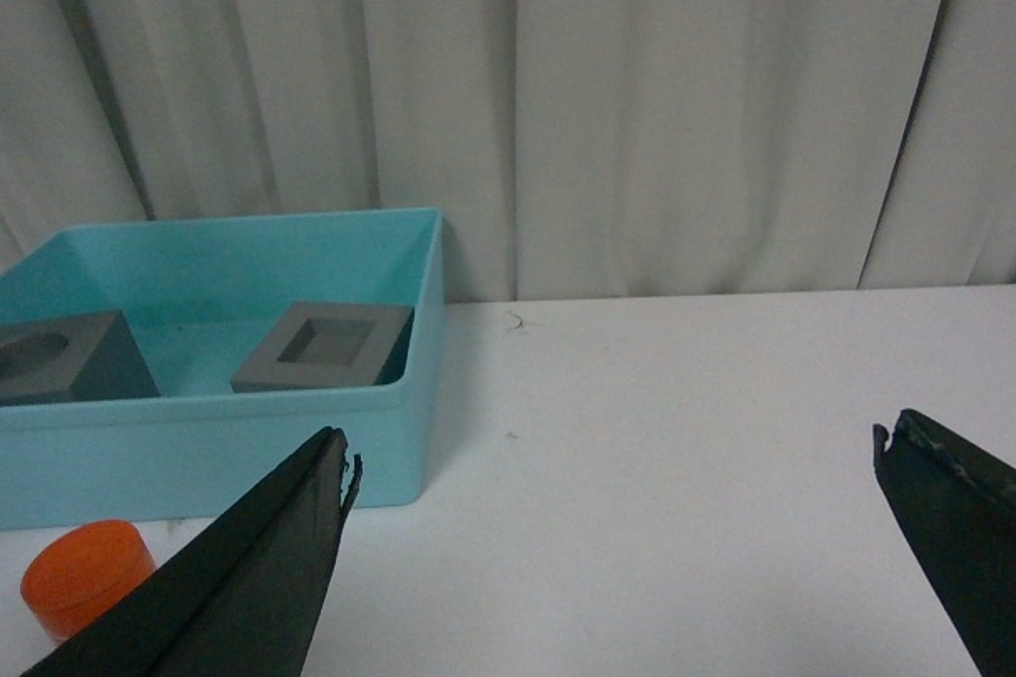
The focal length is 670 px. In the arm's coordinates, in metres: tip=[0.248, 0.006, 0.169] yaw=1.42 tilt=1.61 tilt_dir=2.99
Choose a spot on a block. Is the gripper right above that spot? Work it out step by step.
Block: at (79, 358)
Going straight down, the gripper lands: below the picture
Error right in the picture ≈ -0.304 m
Error up in the picture ≈ 0.271 m
Picture right, in the arm's axes = (cos(yaw), sin(yaw)) = (cos(1.42), sin(1.42)) = (0.150, 0.989)
Picture up, in the arm's axes = (-sin(yaw), cos(yaw)) = (-0.989, 0.150)
Move = error right × picture right + error up × picture up = -0.304 × (0.150, 0.989) + 0.271 × (-0.989, 0.150) = (-0.314, -0.260) m
New position = tip + move = (0.248, 0.006) + (-0.314, -0.260) = (-0.066, -0.254) m
Length of the move = √((-0.314)² + (-0.260)²) = 0.408 m
Lined up (within 0.02 m)? 0.408 ≥ 0.02, so no
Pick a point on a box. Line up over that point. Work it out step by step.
Box: at (60, 475)
Going straight down, the gripper lands: below the picture
Error right in the picture ≈ -0.292 m
Error up in the picture ≈ 0.211 m
Picture right, in the arm's axes = (cos(yaw), sin(yaw)) = (cos(1.42), sin(1.42)) = (0.150, 0.989)
Picture up, in the arm's axes = (-sin(yaw), cos(yaw)) = (-0.989, 0.150)
Move = error right × picture right + error up × picture up = -0.292 × (0.150, 0.989) + 0.211 × (-0.989, 0.150) = (-0.252, -0.257) m
New position = tip + move = (0.248, 0.006) + (-0.252, -0.257) = (-0.004, -0.251) m
Length of the move = √((-0.252)² + (-0.257)²) = 0.360 m
Lined up before the move (within 0.02 m)? 0.360 ≥ 0.02, so no
